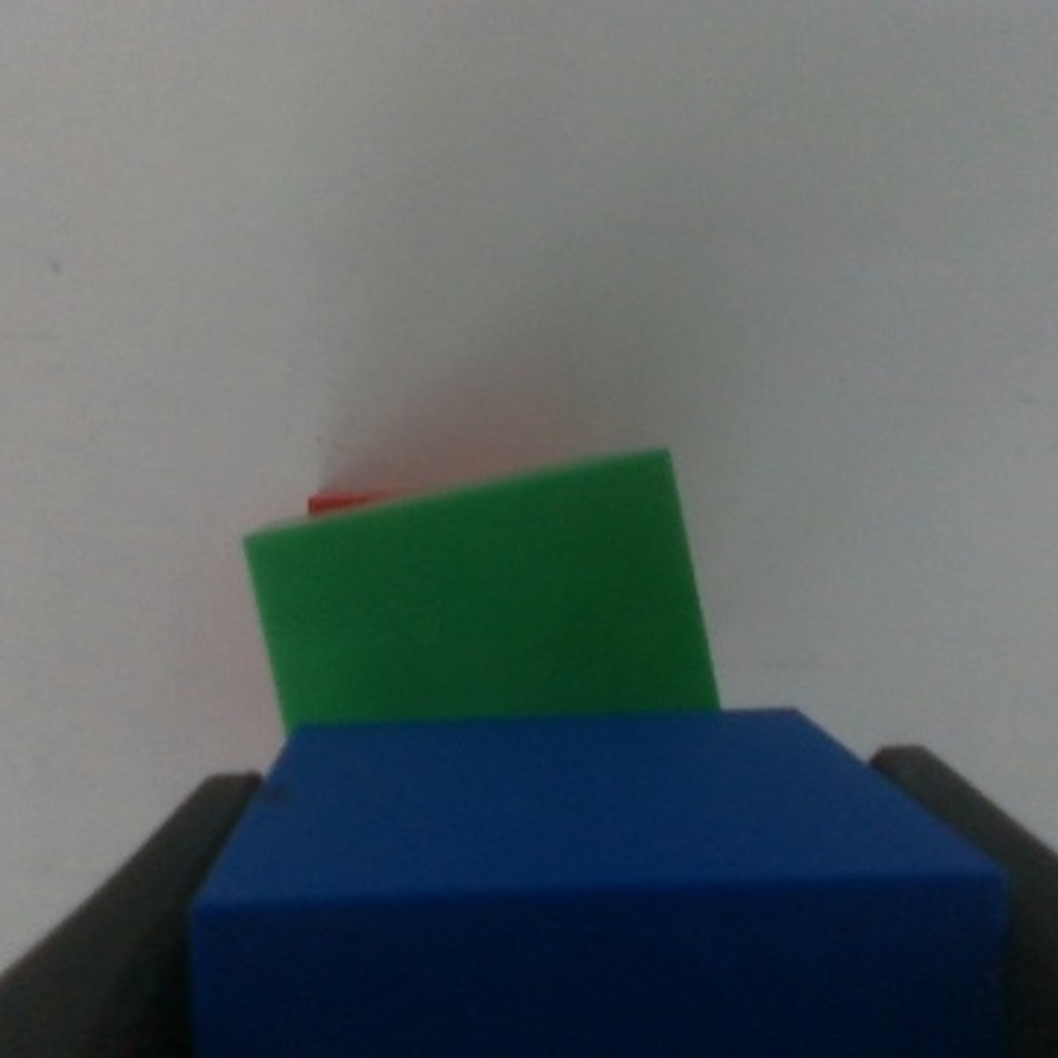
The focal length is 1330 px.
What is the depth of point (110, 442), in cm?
23.4
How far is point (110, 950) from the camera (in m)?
0.086
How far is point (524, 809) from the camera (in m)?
0.110
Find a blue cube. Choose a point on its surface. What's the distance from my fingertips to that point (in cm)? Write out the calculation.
Where the fingertips would meet: pixel (597, 855), depth ≈ 11.9 cm
Blue cube: pixel (653, 883), depth ≈ 9.2 cm
Ahead = object depth - fingertip depth = 9.2 - 11.9 = -2.7 cm
Right of the fingertips ≈ 0.3 cm
Down from the fingertips ≈ -0.5 cm
Straight-line distance = √(ahead² + right² + down²) = √((-2.7)² + 0.3² + (-0.5)²) = 2.8 cm
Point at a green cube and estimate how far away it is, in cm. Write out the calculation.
Pixel: (477, 601)
Edge pixels: (270, 658), (691, 576)
Apparent size = √((691 - 270)² + (658 - 576)²) = 429 px
True size ≈ 4.9 cm
Depth = focal length · true size / apparent size = 1330 · 4.9 / 429 = 15.2 cm
